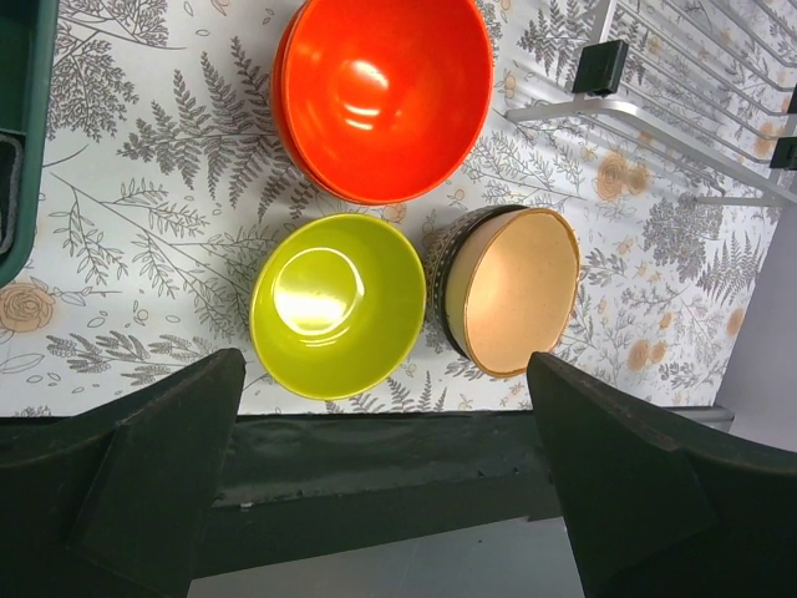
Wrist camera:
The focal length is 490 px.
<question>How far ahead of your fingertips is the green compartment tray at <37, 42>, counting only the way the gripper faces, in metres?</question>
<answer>0.088 metres.</answer>
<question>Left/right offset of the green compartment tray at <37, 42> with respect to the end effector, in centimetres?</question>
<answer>Left 11.6 centimetres.</answer>
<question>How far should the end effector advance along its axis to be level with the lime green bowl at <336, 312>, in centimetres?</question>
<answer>12.7 centimetres.</answer>
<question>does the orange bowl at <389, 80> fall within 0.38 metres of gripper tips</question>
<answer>Yes.</answer>
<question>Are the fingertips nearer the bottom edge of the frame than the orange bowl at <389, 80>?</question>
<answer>Yes.</answer>
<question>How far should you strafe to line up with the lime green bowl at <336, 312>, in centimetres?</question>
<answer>Left 3.5 centimetres.</answer>
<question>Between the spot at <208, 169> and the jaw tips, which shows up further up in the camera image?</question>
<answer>The spot at <208, 169>.</answer>
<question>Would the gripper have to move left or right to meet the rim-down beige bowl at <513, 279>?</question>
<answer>Right.</answer>
